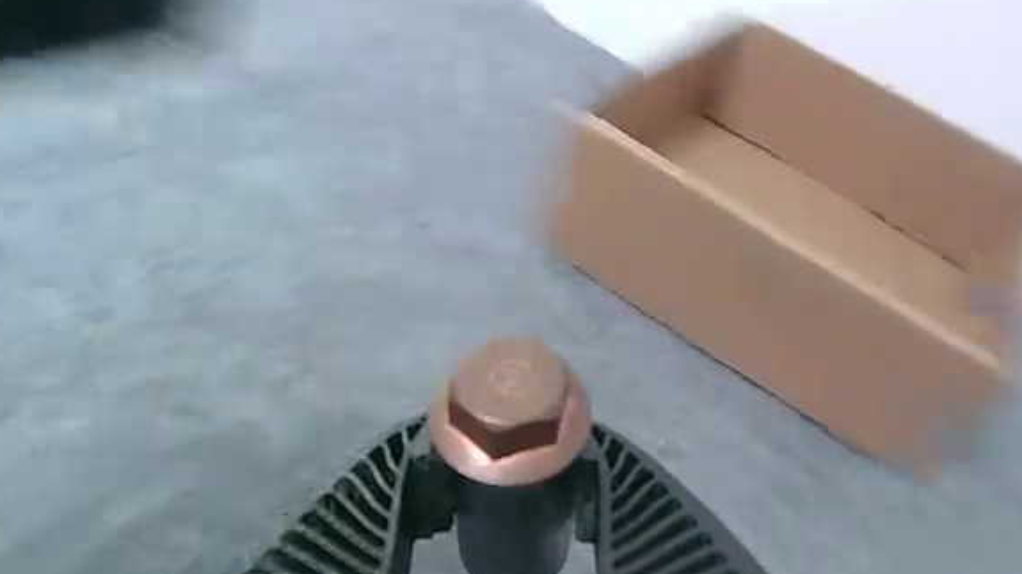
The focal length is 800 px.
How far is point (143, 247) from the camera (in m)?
0.296
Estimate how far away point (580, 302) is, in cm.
34.6
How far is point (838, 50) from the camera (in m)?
0.461
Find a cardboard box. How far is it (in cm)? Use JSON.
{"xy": [798, 217], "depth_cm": 44.6}
